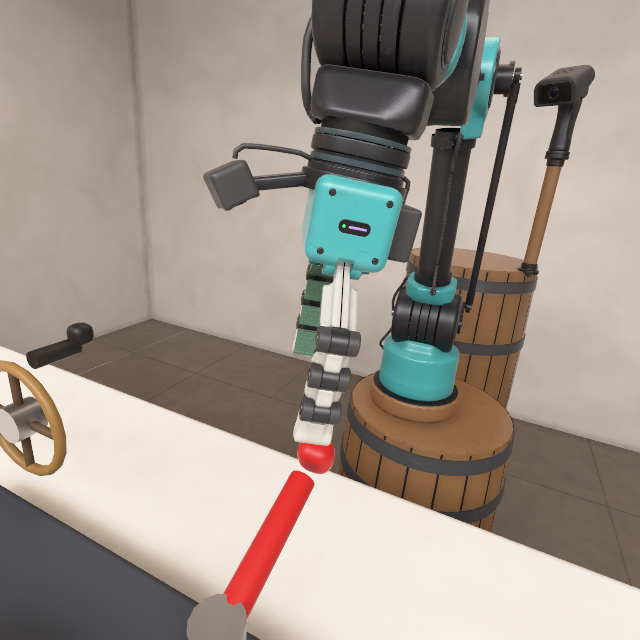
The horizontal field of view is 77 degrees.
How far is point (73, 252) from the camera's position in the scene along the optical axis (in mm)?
2631

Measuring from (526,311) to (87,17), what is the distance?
2.946m

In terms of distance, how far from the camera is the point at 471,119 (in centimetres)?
63.3

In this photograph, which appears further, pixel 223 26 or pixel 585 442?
pixel 223 26

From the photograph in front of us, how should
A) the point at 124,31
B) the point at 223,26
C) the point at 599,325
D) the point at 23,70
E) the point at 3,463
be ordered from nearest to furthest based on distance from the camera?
the point at 3,463 → the point at 599,325 → the point at 23,70 → the point at 223,26 → the point at 124,31

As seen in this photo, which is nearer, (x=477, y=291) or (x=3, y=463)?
(x=3, y=463)

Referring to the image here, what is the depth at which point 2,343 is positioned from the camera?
2356 mm

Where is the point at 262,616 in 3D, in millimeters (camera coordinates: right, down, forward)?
(-49, 255, 347)

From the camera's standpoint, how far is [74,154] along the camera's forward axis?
8.224 ft

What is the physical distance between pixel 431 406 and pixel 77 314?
8.819 feet

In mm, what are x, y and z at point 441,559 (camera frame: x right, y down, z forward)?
(125, 246, 414)

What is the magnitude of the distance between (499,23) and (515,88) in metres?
1.602

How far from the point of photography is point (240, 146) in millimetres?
238

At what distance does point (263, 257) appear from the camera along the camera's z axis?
2732mm

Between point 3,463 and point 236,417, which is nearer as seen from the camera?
point 3,463

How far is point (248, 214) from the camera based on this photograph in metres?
2.691

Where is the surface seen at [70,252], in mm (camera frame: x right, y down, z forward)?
(-1615, -437, 2613)

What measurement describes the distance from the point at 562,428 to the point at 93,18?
3.631m

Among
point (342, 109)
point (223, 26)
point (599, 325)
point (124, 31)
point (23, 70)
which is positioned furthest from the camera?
point (124, 31)

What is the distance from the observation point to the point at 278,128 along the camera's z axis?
2.439 metres

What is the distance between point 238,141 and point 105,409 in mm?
2345

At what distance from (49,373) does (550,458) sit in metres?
2.132

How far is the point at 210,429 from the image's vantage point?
59.1 centimetres
